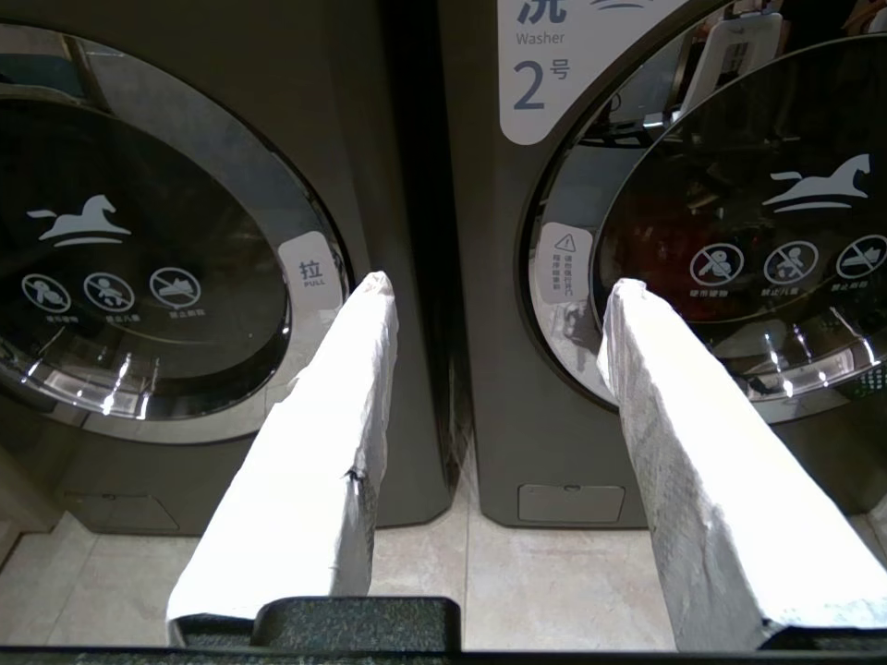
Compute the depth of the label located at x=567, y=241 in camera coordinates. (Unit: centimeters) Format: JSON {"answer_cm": 62.6}
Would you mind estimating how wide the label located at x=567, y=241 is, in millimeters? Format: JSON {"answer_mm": 56}
